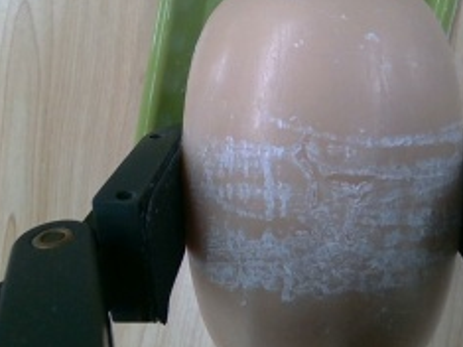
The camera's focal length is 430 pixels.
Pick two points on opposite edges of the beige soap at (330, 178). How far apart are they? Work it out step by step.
Actual size ≈ 4.8 cm
Edges: (186, 178), (460, 178)
Size in the image = 460 − 186 = 274 px
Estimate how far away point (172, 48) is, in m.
0.142
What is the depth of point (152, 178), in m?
0.070
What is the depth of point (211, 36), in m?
0.073
